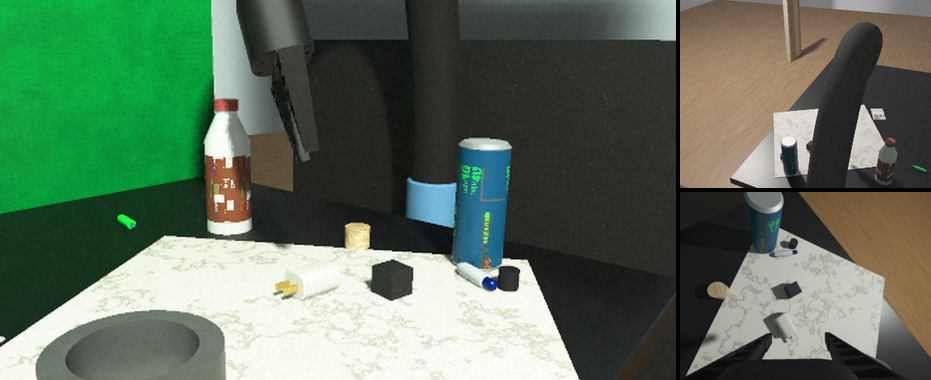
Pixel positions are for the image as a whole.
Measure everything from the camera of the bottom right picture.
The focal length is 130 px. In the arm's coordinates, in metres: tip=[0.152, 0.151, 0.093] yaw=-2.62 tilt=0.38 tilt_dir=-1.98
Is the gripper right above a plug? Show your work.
Plug: pixel (785, 325)
Spot straight below the gripper: (785, 327)
Error right in the image ≈ 0.001 m
Error up in the image ≈ 0.004 m
Image right, in the arm's axes = (cos(yaw), sin(yaw)) = (cos(-2.62), sin(-2.62)) = (-0.867, -0.498)
Image up, in the arm's axes = (-sin(yaw), cos(yaw)) = (0.498, -0.867)
Move = error right × image right + error up × image up = 0.001 × (-0.867, -0.498) + 0.004 × (0.498, -0.867) = (0.001, -0.004) m
Goal = tip + move = (0.152, 0.151) + (0.001, -0.004) = (0.153, 0.147) m
Distance to move = √(0.001² + (-0.004)²) = 0.004 m
Lined up (within 0.02 m)? 0.004 < 0.02, so yes
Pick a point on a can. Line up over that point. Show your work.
Can: pixel (763, 218)
Spot straight below the gripper: (785, 327)
Error right in the image ≈ -0.047 m
Error up in the image ≈ 0.163 m
Image right, in the arm's axes = (cos(yaw), sin(yaw)) = (cos(-2.62), sin(-2.62)) = (-0.867, -0.498)
Image up, in the arm's axes = (-sin(yaw), cos(yaw)) = (0.498, -0.867)
Move = error right × image right + error up × image up = -0.047 × (-0.867, -0.498) + 0.163 × (0.498, -0.867) = (0.122, -0.118) m
Goal = tip + move = (0.152, 0.151) + (0.122, -0.118) = (0.274, 0.033) m
Distance to move = √(0.122² + (-0.118)²) = 0.170 m
Lined up to begin with (within 0.02 m)? 0.170 ≥ 0.02, so no
